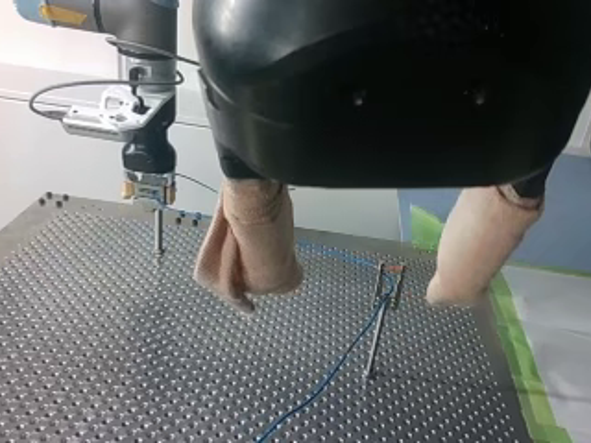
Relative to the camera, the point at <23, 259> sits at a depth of 88 centimeters.
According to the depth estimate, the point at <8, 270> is 85 centimeters from the camera.
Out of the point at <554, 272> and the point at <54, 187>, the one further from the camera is the point at <54, 187>.
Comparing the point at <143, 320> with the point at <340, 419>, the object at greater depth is the point at <143, 320>.
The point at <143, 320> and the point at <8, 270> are 23 centimeters apart.
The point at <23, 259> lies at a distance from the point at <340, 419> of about 54 centimeters.
